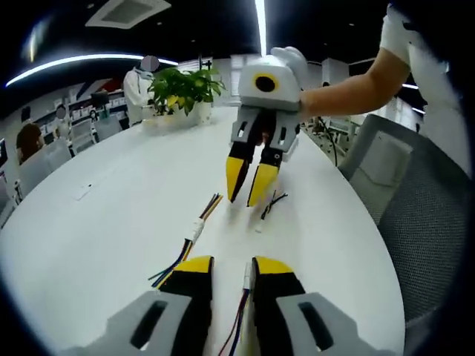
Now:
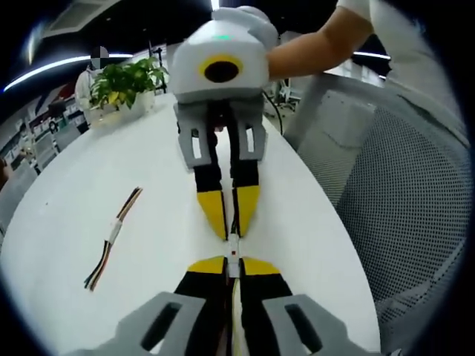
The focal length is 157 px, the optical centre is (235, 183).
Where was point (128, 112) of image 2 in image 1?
[183, 118]
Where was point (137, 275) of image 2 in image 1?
[223, 277]
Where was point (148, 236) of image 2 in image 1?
[234, 242]
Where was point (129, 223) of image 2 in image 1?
[209, 227]
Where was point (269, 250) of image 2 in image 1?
[336, 261]
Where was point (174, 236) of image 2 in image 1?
[261, 244]
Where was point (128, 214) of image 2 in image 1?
[206, 218]
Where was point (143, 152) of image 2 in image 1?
[210, 161]
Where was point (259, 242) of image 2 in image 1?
[328, 255]
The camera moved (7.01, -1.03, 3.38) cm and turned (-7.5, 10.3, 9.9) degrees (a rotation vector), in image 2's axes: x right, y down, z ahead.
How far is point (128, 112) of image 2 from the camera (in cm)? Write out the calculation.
Same point in image 1: (183, 118)
Lens distortion: too large to triangulate
Depth by eye ≈ 52.3 cm
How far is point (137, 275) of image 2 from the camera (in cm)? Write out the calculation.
Same point in image 1: (223, 277)
Lens distortion: too large to triangulate
Depth by eye ≈ 10.8 cm
